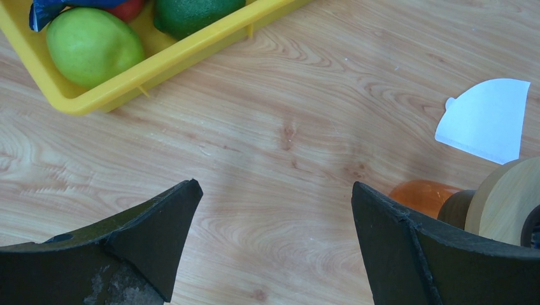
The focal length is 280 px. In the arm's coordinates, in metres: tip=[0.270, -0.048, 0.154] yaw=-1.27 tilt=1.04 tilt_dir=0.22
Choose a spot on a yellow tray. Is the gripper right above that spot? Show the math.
Yellow tray: at (173, 55)
Where the gripper would land: (254, 191)
Gap right in the picture ~ -0.075 m
Gap up in the picture ~ 0.112 m
Picture right, in the arm's axes = (cos(yaw), sin(yaw)) = (cos(-1.27), sin(-1.27)) = (0.296, -0.955)
Picture up, in the arm's axes = (-sin(yaw), cos(yaw)) = (0.955, 0.296)
Move = gap right * picture right + gap up * picture up = -0.075 * (0.296, -0.955) + 0.112 * (0.955, 0.296) = (0.085, 0.105) m
New position = tip + move = (0.270, -0.048) + (0.085, 0.105) = (0.355, 0.057) m
Distance to move = sqrt(0.085**2 + 0.105**2) = 0.135 m
Lined up (within 0.02 m)? 0.135 >= 0.02, so no
